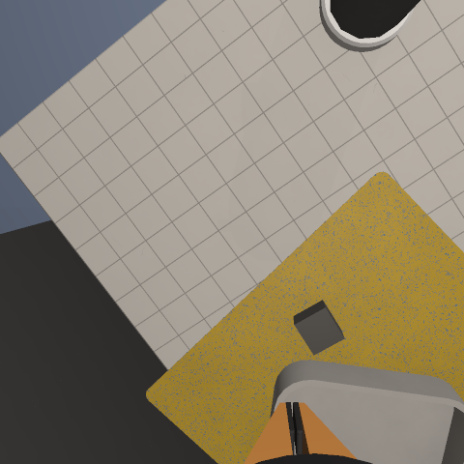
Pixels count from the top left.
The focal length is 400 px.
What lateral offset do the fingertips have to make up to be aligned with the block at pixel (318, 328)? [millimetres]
right 52 millimetres
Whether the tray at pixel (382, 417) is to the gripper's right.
yes
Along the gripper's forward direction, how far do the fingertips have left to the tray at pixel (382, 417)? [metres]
0.308 metres
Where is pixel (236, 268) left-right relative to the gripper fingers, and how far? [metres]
left 0.040 metres
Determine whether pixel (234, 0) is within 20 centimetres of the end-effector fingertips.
no
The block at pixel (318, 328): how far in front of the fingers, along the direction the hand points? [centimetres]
28.6 centimetres
